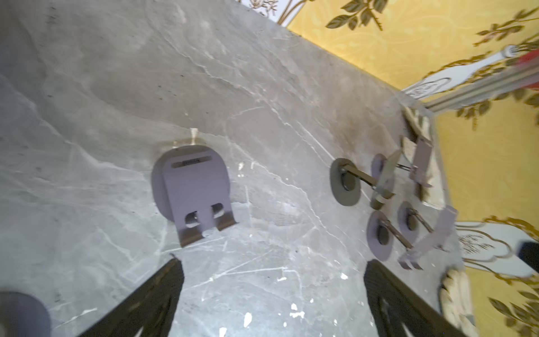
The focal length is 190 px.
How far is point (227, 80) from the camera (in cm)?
26.3
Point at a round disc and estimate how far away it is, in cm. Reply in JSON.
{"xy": [347, 198], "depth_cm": 34.0}
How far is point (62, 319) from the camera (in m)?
0.149
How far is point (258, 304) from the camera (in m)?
0.227
